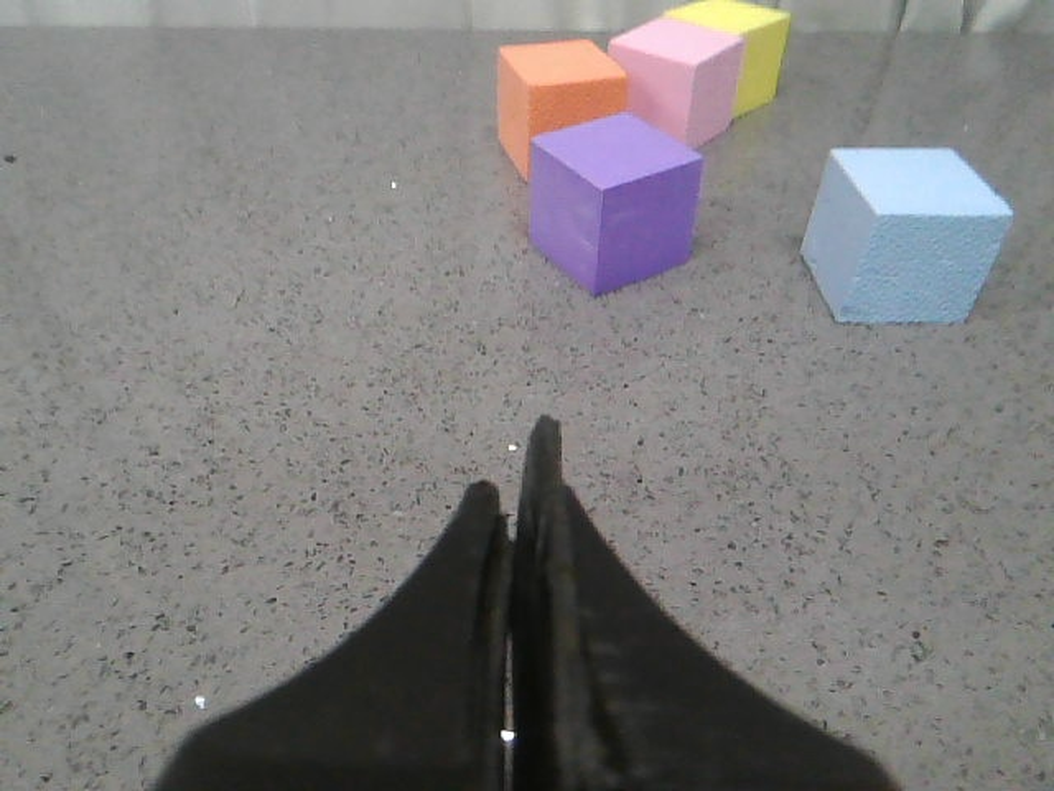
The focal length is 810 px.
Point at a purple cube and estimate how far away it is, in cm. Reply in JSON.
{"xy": [616, 203], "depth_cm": 36.0}
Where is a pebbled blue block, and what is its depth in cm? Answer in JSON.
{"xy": [906, 236], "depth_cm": 34.4}
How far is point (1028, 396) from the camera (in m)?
0.34
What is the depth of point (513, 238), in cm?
42.8
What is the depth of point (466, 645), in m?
0.07
